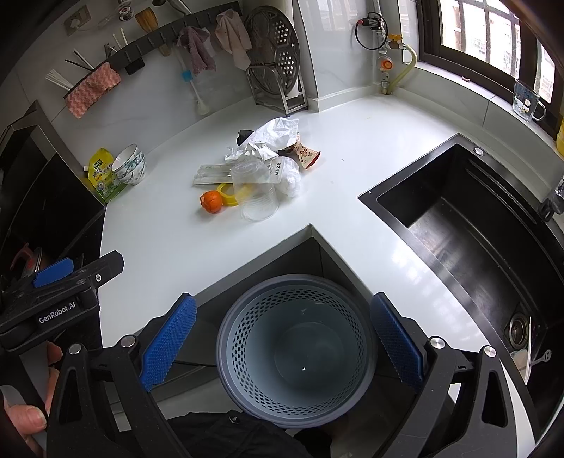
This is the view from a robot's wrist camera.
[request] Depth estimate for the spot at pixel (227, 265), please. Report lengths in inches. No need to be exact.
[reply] 13 in
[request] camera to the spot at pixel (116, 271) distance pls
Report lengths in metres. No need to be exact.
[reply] 0.13 m
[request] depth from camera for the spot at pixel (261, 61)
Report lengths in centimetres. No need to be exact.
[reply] 49 cm
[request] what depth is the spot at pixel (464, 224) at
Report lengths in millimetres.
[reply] 469 mm
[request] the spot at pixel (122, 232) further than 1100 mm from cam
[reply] no
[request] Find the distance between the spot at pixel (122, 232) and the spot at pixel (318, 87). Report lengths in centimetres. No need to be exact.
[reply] 68 cm
